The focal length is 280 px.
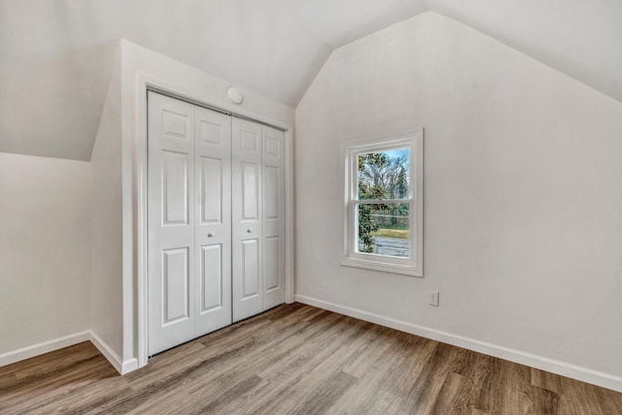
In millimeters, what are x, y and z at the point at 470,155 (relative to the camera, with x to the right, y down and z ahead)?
(1311, -427, 2342)

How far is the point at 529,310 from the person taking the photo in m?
2.12

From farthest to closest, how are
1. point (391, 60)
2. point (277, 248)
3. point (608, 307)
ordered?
point (277, 248), point (391, 60), point (608, 307)

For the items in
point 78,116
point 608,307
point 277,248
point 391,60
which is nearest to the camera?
point 608,307

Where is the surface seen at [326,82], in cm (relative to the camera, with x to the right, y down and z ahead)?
(18, -141, 321)

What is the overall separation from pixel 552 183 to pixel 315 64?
2.48m

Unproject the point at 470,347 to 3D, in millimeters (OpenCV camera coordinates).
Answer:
(1318, 1162, 2343)

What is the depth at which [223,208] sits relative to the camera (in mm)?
2721

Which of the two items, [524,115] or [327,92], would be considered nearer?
[524,115]

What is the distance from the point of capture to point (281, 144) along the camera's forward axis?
336 centimetres

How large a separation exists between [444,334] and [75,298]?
10.7ft

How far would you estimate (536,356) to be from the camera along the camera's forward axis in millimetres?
2092

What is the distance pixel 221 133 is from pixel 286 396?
2.22 m

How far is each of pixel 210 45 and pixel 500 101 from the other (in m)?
2.39

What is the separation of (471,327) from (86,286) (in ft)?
11.1

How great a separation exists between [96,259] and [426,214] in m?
2.95

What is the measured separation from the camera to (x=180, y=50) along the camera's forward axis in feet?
7.55

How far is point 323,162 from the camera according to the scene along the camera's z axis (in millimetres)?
3227

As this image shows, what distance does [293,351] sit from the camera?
7.61 ft

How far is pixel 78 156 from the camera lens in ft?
8.07

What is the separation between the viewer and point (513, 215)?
218 cm

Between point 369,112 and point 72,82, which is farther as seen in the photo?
point 369,112

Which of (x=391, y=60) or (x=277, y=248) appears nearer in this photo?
(x=391, y=60)
